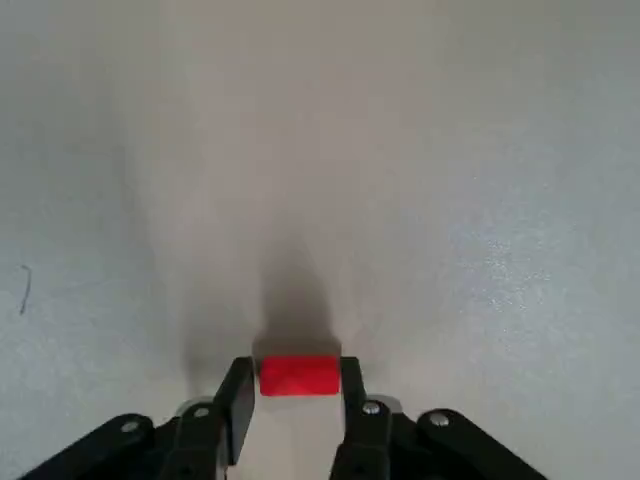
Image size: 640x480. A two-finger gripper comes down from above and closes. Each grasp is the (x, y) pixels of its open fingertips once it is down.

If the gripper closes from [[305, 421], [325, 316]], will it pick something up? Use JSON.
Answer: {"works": true}

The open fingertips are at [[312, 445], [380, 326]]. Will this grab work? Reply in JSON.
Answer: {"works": false, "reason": "slips"}

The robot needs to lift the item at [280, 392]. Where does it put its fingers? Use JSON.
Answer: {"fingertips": [[300, 330], [300, 407]]}

